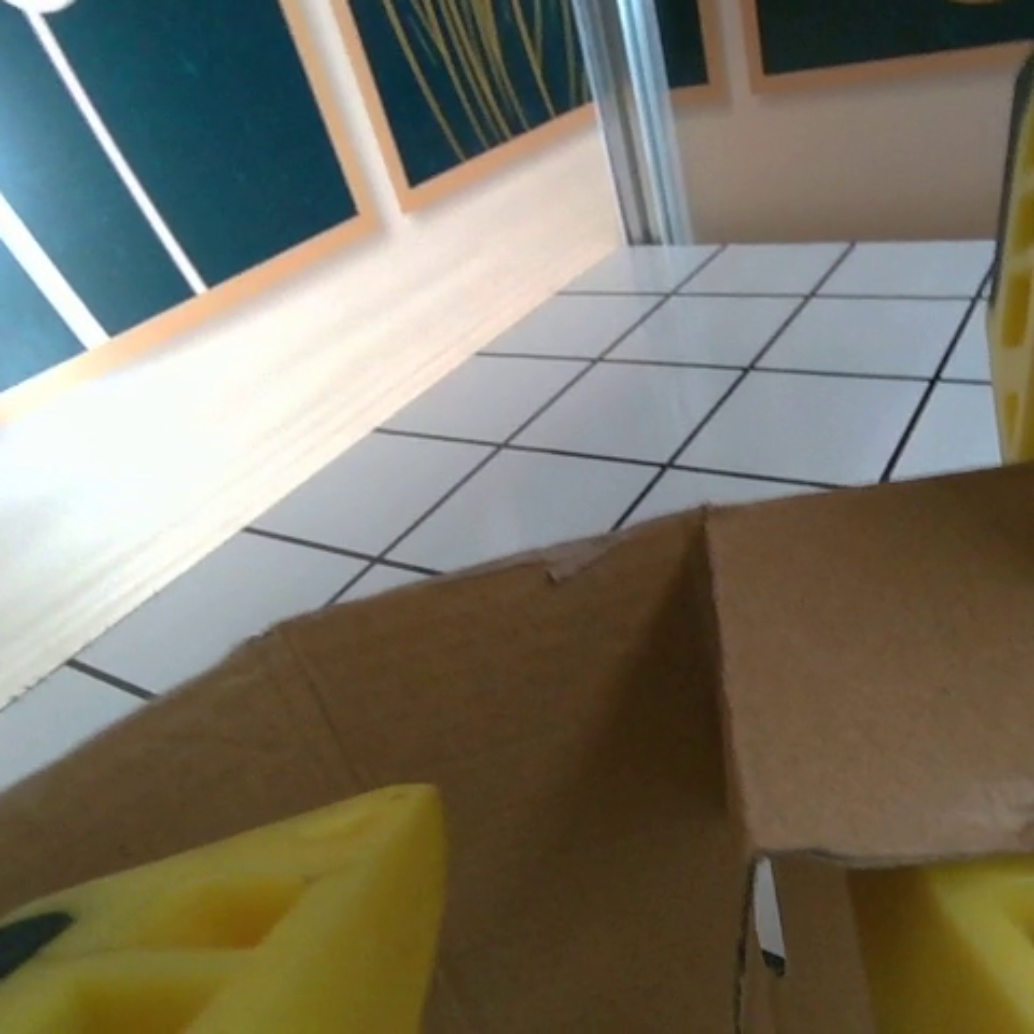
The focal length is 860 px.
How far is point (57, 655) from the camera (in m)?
0.368
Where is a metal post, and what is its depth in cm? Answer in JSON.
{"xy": [621, 37], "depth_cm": 61.3}
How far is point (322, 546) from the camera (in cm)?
41.0
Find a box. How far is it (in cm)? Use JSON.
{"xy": [927, 668], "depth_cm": 7.4}
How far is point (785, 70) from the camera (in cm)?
59.8
